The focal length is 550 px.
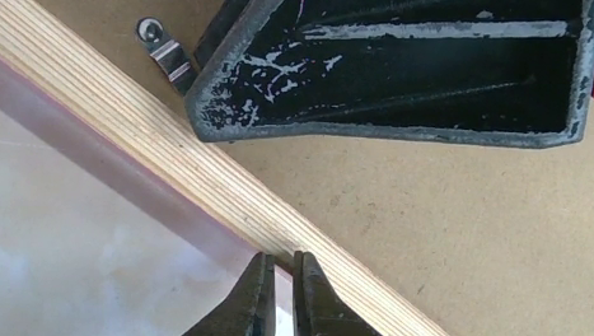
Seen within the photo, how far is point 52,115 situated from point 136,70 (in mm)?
25

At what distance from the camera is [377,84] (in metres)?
0.11

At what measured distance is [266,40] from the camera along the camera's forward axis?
0.350ft

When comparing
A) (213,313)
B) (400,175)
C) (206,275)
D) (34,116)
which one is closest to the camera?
(213,313)

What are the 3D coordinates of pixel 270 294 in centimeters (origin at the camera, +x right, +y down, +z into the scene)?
(-0.6, 2.9, 12.7)

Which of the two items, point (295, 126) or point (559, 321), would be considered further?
point (559, 321)

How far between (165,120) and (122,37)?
2.4 centimetres

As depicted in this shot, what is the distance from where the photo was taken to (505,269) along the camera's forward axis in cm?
20.7

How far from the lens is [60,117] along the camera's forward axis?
0.14m

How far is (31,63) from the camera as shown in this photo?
12.9cm

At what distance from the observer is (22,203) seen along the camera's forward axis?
138mm

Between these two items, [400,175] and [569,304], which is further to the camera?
[569,304]

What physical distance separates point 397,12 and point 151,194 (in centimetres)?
8.6

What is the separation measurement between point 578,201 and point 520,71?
0.14 meters

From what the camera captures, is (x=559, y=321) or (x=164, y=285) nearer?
(x=164, y=285)

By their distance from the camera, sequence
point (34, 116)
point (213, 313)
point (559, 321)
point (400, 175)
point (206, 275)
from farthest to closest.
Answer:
point (559, 321), point (400, 175), point (206, 275), point (34, 116), point (213, 313)

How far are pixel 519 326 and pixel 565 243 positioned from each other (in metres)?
0.04

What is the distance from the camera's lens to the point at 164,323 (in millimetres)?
155

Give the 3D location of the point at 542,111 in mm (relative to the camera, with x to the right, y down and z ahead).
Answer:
(46, -11, 105)

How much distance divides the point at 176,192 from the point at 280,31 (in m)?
0.07

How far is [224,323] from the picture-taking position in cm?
9.4

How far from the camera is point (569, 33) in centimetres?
9.1

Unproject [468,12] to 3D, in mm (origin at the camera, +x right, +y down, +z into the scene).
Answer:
(30, -27, 97)
